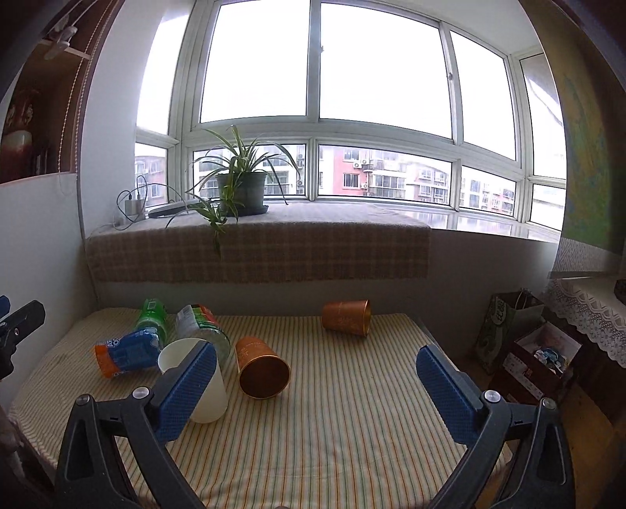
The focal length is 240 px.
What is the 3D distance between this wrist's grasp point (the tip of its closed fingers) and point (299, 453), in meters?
0.198

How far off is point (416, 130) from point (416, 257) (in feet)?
3.522

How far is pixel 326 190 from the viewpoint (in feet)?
4.104

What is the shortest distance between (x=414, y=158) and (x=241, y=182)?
1.096 m

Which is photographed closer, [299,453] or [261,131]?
[299,453]

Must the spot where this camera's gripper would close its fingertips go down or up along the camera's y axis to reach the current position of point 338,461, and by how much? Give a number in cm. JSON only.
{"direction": "down", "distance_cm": 18.0}

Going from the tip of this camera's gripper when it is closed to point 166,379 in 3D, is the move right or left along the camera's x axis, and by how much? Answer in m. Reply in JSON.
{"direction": "left", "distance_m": 0.057}

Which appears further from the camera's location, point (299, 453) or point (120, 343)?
point (120, 343)

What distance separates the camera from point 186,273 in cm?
51.6

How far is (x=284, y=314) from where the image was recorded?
0.568 metres

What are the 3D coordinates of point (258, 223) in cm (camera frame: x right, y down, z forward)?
(-11.8, -10.1, 49.7)

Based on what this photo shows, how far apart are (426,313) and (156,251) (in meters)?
0.717

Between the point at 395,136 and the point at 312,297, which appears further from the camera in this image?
the point at 395,136

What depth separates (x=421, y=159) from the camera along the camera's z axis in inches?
48.09

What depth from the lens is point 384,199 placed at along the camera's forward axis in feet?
4.215

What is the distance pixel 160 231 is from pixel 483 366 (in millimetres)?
1029

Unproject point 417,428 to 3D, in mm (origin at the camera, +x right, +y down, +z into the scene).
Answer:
(134, 205, 244)

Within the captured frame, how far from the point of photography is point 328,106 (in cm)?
108.5

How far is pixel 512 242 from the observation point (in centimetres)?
55.9

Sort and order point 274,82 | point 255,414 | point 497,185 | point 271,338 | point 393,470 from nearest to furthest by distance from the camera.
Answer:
point 393,470
point 255,414
point 271,338
point 274,82
point 497,185

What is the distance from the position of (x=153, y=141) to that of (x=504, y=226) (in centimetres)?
212.4

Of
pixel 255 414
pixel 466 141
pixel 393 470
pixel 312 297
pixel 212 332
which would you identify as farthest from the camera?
pixel 466 141

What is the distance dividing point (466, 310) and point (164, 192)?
141.3cm

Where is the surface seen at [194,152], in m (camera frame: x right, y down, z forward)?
(-0.659, -0.655, 1.096)

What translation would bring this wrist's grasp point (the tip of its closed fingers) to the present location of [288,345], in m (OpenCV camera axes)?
(-0.047, 0.098, 0.293)

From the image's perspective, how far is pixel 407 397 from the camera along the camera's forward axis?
300mm

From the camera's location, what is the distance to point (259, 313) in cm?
56.0
